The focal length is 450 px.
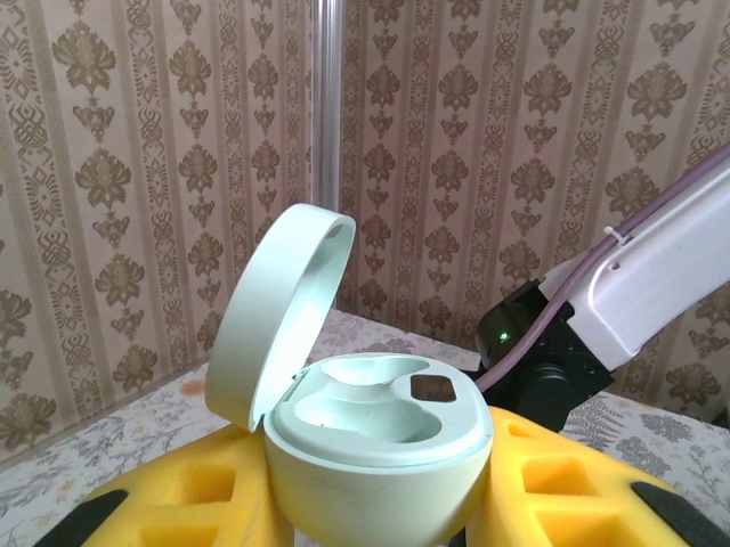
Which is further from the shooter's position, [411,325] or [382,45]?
[411,325]

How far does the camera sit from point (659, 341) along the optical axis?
2.188ft

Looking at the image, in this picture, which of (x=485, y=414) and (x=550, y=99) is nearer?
(x=485, y=414)

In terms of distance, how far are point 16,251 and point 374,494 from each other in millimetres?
579

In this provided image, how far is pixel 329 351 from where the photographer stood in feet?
2.455

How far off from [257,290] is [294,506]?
3.3 centimetres

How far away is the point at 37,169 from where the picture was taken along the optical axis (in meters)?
0.484

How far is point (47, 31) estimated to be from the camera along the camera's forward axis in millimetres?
467

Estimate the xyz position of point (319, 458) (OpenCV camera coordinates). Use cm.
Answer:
(-0.7, 2.6, 6.3)

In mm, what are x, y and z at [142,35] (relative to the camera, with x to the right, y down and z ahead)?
(-283, -298, 548)

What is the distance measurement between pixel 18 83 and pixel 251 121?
1.067 feet

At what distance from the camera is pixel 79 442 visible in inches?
20.66

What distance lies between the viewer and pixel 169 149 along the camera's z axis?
0.615 m

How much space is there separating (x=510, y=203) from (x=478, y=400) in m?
0.699

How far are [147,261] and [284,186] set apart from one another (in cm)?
29.7

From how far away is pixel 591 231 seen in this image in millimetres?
678

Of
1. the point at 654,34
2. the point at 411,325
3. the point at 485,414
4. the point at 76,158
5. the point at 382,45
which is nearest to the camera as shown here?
the point at 485,414

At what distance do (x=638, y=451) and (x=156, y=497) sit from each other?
0.638 meters

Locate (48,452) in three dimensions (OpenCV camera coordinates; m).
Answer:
(-0.371, 0.207, 0.509)

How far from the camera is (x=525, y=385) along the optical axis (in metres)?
0.262

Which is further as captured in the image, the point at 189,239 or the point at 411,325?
the point at 411,325

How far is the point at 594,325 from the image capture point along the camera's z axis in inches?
10.28

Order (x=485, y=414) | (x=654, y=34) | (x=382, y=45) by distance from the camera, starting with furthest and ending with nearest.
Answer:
(x=382, y=45), (x=654, y=34), (x=485, y=414)
